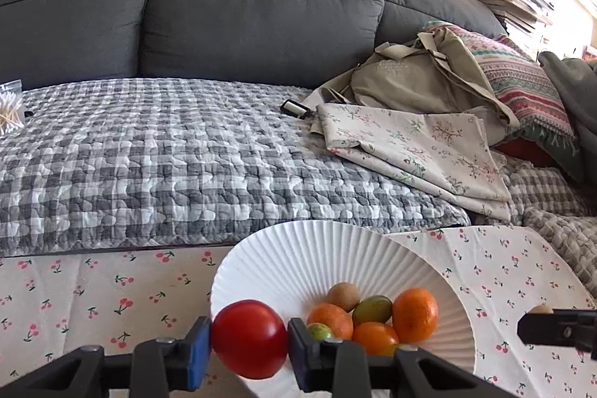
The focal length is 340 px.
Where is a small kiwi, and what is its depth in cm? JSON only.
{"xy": [343, 296], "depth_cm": 27.6}
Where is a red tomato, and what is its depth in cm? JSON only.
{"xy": [249, 340], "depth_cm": 14.0}
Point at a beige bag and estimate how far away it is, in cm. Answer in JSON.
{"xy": [417, 72], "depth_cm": 60.8}
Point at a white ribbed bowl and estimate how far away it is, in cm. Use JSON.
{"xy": [347, 257], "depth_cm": 31.7}
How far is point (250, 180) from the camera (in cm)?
37.2
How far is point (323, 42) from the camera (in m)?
0.70
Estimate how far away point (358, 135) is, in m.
0.46
